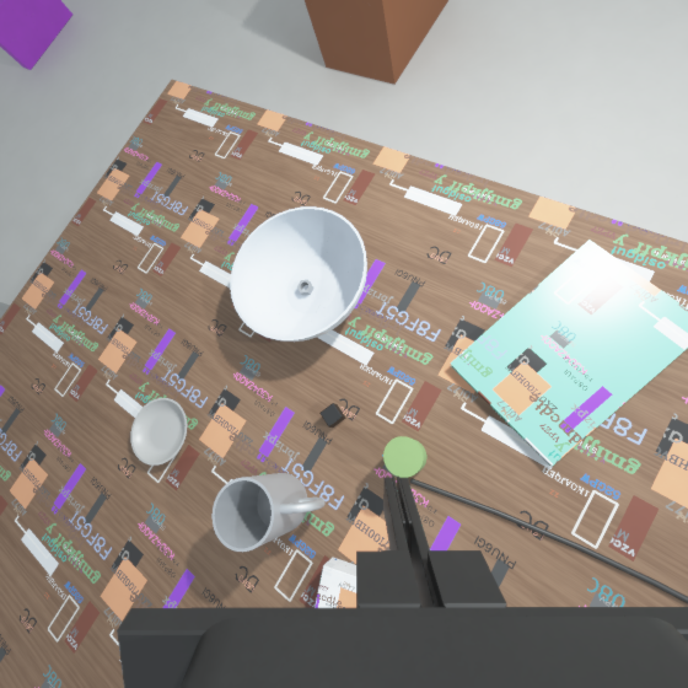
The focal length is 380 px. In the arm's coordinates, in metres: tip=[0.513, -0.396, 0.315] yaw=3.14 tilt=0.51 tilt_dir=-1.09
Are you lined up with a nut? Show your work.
Nut: at (308, 289)
Spot straight below the gripper: (433, 465)
Error right in the picture ≈ -0.152 m
Error up in the picture ≈ 0.232 m
Picture right, in the arm's axes = (cos(yaw), sin(yaw)) = (cos(3.14), sin(3.14)) = (-1.000, 0.002)
Picture up, in the arm's axes = (-sin(yaw), cos(yaw)) = (-0.002, -1.000)
Move = error right × picture right + error up × picture up = -0.152 × (-1.000, 0.002) + 0.232 × (-0.002, -1.000) = (0.152, -0.232) m
Target = tip + move = (0.513, -0.396) + (0.152, -0.232) = (0.665, -0.628) m
Distance to move = √(0.152² + (-0.232)²) = 0.277 m
Lined up (within 0.02 m)? 0.277 ≥ 0.02, so no
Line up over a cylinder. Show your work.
Cylinder: at (404, 456)
Spot straight below the gripper: (433, 465)
Error right in the picture ≈ -0.025 m
Error up in the picture ≈ 0.011 m
Picture right, in the arm's axes = (cos(yaw), sin(yaw)) = (cos(3.14), sin(3.14)) = (-1.000, 0.002)
Picture up, in the arm's axes = (-sin(yaw), cos(yaw)) = (-0.002, -1.000)
Move = error right × picture right + error up × picture up = -0.025 × (-1.000, 0.002) + 0.011 × (-0.002, -1.000) = (0.025, -0.011) m
Target = tip + move = (0.513, -0.396) + (0.025, -0.011) = (0.538, -0.407) m
Distance to move = √(0.025² + (-0.011)²) = 0.027 m
Already lined up (within 0.02 m)? 0.027 ≥ 0.02, so no
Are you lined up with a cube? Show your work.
Cube: at (332, 415)
Spot straight below the gripper: (433, 465)
Error right in the picture ≈ -0.115 m
Error up in the picture ≈ 0.058 m
Picture right, in the arm's axes = (cos(yaw), sin(yaw)) = (cos(3.14), sin(3.14)) = (-1.000, 0.002)
Picture up, in the arm's axes = (-sin(yaw), cos(yaw)) = (-0.002, -1.000)
Move = error right × picture right + error up × picture up = -0.115 × (-1.000, 0.002) + 0.058 × (-0.002, -1.000) = (0.115, -0.058) m
Target = tip + move = (0.513, -0.396) + (0.115, -0.058) = (0.628, -0.454) m
Distance to move = √(0.115² + (-0.058)²) = 0.129 m
Lined up (within 0.02 m)? 0.129 ≥ 0.02, so no
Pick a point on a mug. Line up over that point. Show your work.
Mug: at (253, 510)
Spot straight below the gripper: (433, 465)
Error right in the picture ≈ -0.217 m
Error up in the picture ≈ -0.052 m
Picture right, in the arm's axes = (cos(yaw), sin(yaw)) = (cos(3.14), sin(3.14)) = (-1.000, 0.002)
Picture up, in the arm's axes = (-sin(yaw), cos(yaw)) = (-0.002, -1.000)
Move = error right × picture right + error up × picture up = -0.217 × (-1.000, 0.002) + (-0.052) × (-0.002, -1.000) = (0.217, 0.052) m
Target = tip + move = (0.513, -0.396) + (0.217, 0.052) = (0.730, -0.344) m
Distance to move = √(0.217² + 0.052²) = 0.223 m
Already lined up (within 0.02 m)? 0.223 ≥ 0.02, so no
